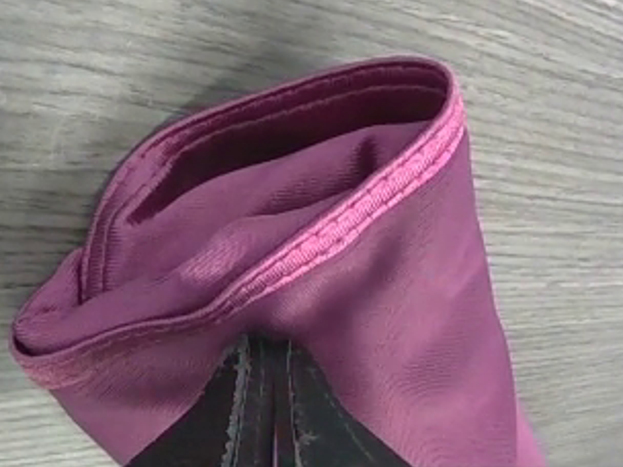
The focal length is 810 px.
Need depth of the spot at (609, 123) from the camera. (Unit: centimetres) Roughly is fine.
about 24 centimetres
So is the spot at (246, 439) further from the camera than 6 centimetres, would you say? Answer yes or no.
yes
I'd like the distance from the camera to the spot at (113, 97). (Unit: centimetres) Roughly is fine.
about 14 centimetres
